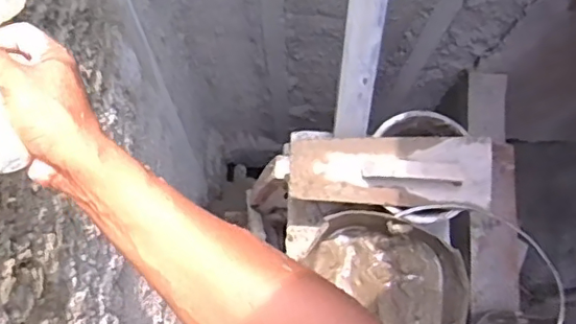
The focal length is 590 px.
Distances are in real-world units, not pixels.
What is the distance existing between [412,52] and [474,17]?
0.269 meters

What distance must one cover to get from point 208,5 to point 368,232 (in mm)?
952

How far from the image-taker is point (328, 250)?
139.0 centimetres

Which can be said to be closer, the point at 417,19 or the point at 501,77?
the point at 417,19

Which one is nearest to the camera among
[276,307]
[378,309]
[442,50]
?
[276,307]

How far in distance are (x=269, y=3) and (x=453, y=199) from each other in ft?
2.832

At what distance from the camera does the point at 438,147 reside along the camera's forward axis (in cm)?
128.7

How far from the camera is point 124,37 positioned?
132.3 cm

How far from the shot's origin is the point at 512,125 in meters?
2.741

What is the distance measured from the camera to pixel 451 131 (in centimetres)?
136.6

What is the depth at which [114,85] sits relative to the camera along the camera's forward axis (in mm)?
1284

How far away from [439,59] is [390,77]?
0.788 feet

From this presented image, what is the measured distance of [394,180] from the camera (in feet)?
4.249

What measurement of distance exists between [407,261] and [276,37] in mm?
986

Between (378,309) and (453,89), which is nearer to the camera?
(378,309)

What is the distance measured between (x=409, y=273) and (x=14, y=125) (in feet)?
3.574

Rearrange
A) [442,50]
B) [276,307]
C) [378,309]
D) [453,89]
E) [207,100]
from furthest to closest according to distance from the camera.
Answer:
[207,100]
[453,89]
[442,50]
[378,309]
[276,307]

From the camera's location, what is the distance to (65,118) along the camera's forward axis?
1.330 ft

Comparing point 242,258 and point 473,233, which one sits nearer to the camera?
point 242,258

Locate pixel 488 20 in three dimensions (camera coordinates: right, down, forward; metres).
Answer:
(0.654, -0.460, 1.911)

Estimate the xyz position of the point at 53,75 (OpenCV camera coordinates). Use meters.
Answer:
(-0.163, -0.060, 0.410)

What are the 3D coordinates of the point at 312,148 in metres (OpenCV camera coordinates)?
(0.054, -0.029, 1.294)

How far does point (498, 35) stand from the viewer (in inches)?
78.65
